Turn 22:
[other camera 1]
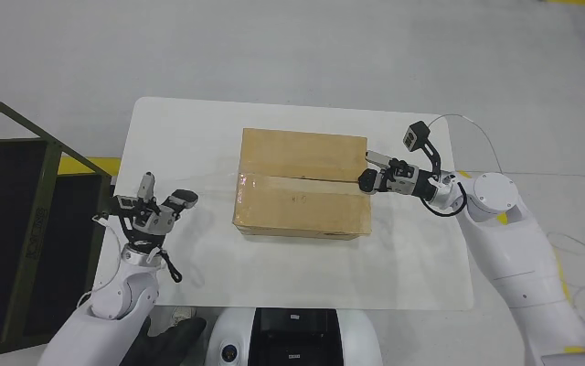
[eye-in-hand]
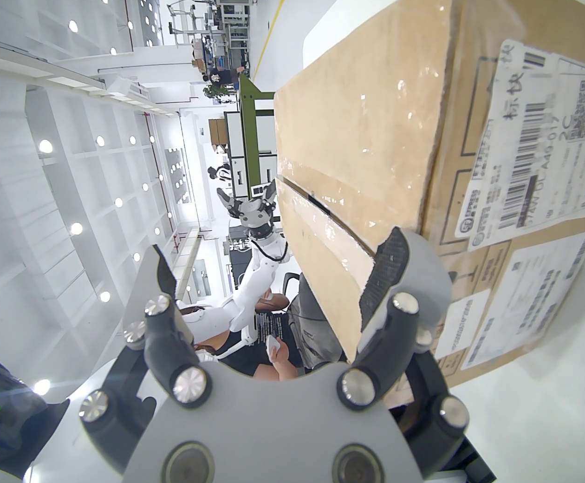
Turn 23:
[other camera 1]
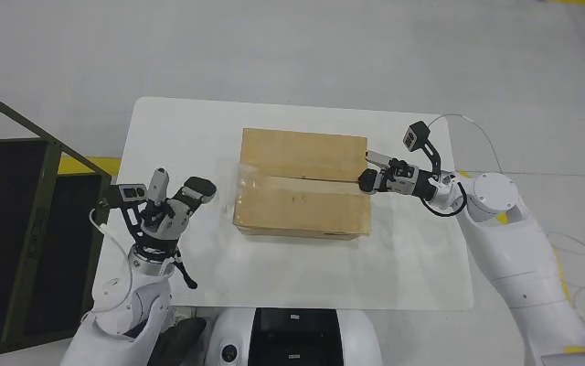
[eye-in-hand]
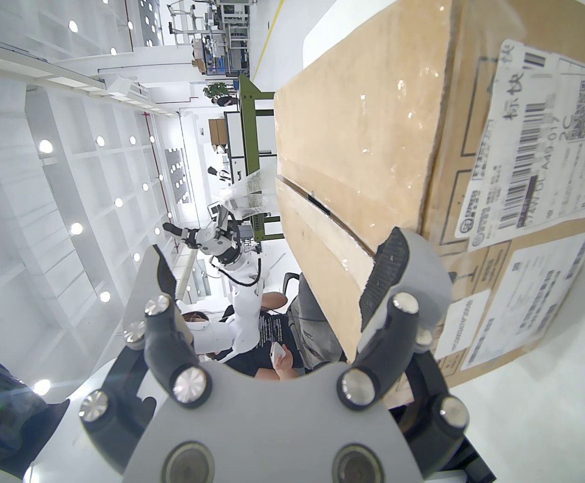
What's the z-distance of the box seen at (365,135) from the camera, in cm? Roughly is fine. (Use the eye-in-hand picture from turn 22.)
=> 12
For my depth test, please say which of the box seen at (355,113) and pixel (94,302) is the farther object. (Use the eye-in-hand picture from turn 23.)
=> pixel (94,302)
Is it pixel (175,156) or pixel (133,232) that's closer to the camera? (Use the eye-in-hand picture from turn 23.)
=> pixel (133,232)
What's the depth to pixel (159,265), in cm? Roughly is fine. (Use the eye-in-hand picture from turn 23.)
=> 9
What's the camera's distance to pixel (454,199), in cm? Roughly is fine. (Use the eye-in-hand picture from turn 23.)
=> 9
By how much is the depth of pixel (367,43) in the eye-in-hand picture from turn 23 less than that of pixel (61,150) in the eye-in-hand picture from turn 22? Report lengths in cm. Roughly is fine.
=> 348
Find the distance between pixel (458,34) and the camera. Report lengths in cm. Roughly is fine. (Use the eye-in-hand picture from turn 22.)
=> 6
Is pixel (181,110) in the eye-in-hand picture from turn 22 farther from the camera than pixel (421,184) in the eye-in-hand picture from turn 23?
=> yep
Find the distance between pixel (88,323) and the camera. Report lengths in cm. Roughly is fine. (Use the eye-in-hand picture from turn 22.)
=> 397
